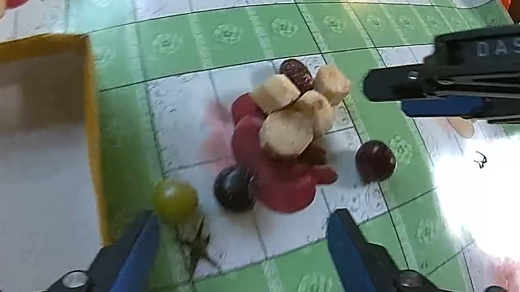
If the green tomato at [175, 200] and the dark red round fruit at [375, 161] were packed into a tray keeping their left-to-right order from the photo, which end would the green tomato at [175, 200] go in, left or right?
left
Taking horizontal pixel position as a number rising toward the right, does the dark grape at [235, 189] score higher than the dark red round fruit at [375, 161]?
no
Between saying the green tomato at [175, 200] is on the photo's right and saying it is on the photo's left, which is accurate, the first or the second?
the second
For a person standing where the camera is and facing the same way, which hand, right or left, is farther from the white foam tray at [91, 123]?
right
